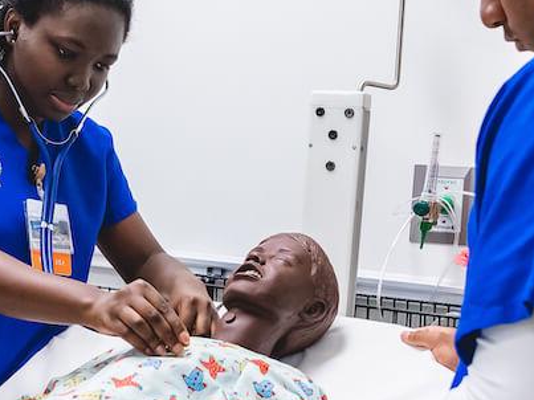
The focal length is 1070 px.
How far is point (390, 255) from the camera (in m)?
2.621
